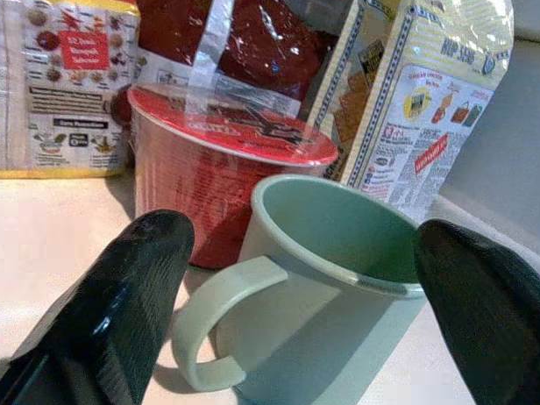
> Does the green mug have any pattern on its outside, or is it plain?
The outside of the mug is plain pale green with no pattern.
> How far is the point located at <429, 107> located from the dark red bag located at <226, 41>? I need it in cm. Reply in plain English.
approx 16cm
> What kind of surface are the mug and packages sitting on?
A pale, light-coloured countertop
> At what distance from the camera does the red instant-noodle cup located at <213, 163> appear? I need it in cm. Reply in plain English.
It's roughly 18cm from the lens.
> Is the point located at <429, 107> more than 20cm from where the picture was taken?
Yep
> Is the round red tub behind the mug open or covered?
The red tub is covered by a lid.
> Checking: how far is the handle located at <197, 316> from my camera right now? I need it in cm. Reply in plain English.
11cm or so.
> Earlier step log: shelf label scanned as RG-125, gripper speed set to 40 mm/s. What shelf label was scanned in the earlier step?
The shelf label was scanned as RG-125.
